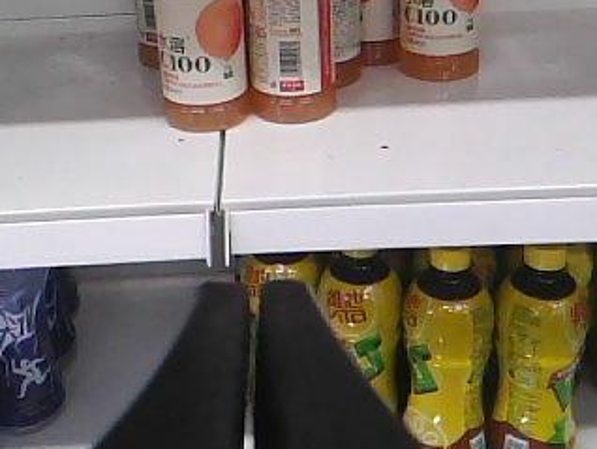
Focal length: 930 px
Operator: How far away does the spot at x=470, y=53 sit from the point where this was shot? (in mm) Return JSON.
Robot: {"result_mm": 729}
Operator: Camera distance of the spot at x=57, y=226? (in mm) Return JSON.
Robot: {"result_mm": 574}
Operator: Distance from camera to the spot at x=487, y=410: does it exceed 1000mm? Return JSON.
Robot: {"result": false}
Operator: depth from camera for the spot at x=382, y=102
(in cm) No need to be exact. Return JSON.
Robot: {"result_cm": 70}
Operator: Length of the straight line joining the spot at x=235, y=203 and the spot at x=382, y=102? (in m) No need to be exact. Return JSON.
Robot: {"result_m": 0.17}
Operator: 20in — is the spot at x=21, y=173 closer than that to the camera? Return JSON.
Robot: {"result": false}
